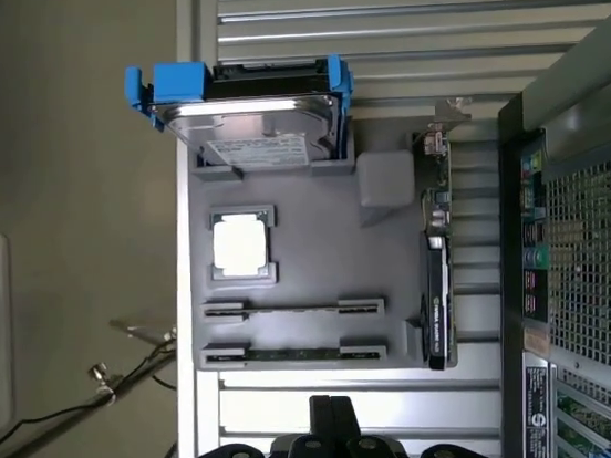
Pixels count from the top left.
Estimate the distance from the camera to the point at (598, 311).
25 centimetres
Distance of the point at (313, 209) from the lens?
36 centimetres
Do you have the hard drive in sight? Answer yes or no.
yes
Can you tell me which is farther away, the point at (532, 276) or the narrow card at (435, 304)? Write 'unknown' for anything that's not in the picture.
the point at (532, 276)
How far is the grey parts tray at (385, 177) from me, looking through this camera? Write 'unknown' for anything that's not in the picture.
22 centimetres
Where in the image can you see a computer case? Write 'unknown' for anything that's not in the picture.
(594, 249)
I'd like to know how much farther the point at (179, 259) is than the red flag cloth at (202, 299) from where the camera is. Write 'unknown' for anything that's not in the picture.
unknown
